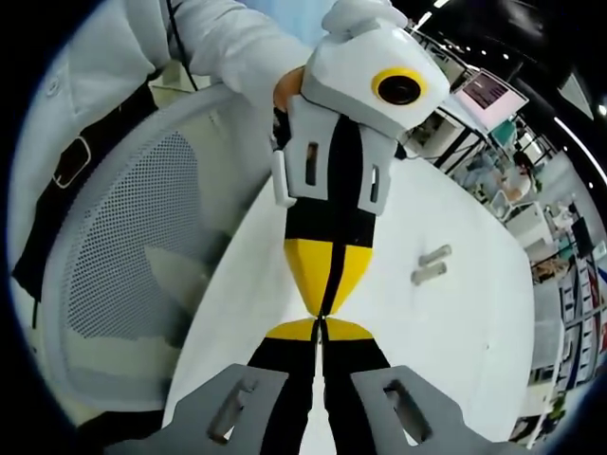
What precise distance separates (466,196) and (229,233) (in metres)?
0.66

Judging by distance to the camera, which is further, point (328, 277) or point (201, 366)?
point (201, 366)

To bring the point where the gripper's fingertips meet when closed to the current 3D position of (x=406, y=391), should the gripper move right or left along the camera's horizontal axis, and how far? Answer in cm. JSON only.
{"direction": "right", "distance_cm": 2.5}

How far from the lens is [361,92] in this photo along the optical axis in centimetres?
8.6

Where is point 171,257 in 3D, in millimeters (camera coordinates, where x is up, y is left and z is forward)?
(-35, 187, 213)

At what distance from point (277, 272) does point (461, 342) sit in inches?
15.01

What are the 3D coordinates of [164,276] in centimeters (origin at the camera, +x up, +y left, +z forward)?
(-5.9, 19.4, 20.3)

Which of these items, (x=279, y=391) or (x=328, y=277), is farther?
(x=328, y=277)

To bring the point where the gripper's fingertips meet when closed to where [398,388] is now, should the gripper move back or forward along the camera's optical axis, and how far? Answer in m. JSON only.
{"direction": "back", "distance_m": 0.079}

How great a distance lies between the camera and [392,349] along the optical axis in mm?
240

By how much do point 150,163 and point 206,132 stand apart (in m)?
0.08

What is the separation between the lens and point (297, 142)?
10.3 cm

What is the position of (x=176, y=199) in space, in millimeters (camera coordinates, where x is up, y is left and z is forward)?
(39, 167, 202)

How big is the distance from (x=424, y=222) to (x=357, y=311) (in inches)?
9.67

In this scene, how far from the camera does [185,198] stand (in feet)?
0.71

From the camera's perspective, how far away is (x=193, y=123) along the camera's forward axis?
179 millimetres

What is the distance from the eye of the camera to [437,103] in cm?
8.0

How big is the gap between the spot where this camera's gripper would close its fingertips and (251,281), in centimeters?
13.8

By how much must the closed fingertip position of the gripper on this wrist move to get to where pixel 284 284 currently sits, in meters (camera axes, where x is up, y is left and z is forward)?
(-0.007, 0.042, 0.121)

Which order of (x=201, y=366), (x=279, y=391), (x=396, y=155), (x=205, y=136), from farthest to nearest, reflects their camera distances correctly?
(x=396, y=155) > (x=205, y=136) > (x=201, y=366) > (x=279, y=391)

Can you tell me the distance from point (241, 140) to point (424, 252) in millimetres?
370

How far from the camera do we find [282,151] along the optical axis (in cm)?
10.3

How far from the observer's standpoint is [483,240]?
43.7 centimetres

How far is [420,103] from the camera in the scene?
3.27 inches

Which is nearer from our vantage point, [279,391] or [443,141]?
[279,391]

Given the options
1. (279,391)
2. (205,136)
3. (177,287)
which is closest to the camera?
(279,391)

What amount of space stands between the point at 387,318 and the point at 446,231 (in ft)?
0.86
